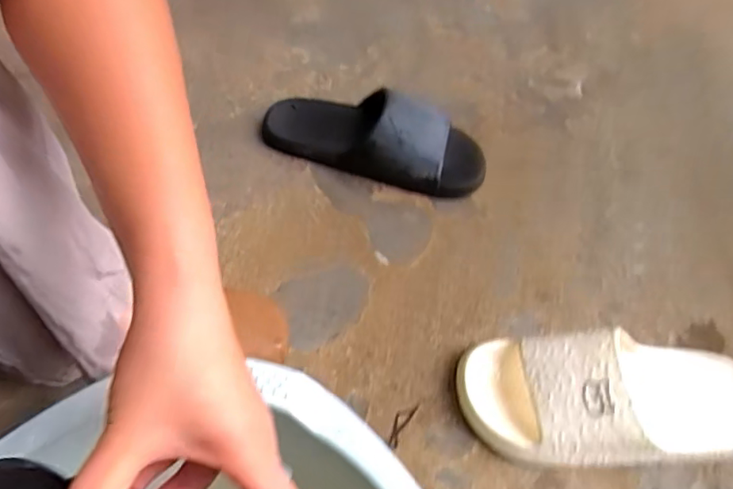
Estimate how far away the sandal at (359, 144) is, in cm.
65.0
